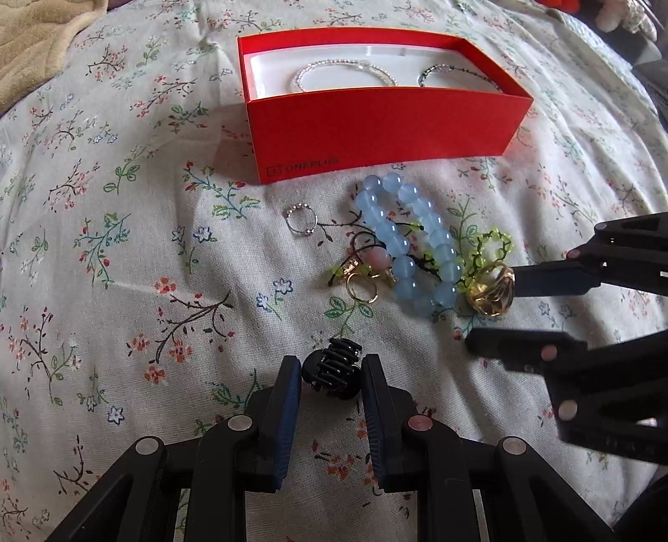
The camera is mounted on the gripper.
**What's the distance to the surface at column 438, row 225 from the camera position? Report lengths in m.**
0.163 m.

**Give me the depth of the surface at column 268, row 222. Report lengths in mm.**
157 mm.

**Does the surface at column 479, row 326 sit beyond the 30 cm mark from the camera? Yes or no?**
No.

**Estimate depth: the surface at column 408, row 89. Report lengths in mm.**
129 mm.

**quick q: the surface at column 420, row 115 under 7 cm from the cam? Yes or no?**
No.

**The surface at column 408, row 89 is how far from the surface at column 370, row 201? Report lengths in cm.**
6.6 cm.

